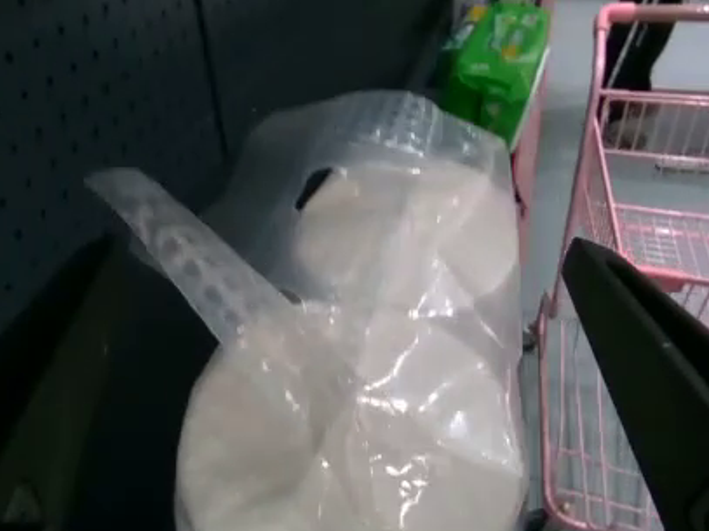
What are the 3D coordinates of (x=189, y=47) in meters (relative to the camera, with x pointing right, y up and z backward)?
(-0.138, 0.180, -0.466)

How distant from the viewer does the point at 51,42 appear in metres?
0.331

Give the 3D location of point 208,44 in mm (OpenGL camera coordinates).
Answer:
(-128, 192, -491)

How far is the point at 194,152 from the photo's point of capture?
0.504m

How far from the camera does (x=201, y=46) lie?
0.483 meters

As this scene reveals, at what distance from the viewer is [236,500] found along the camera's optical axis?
0.376 ft

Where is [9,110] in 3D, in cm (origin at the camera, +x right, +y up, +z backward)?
(-19.7, 8.9, -31.1)

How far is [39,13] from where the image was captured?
319 mm

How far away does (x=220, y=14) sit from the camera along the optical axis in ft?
1.650

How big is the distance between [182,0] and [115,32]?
0.094 m

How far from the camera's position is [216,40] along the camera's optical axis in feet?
1.636

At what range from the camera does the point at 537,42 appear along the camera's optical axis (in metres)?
0.518

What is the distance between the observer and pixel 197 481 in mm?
113
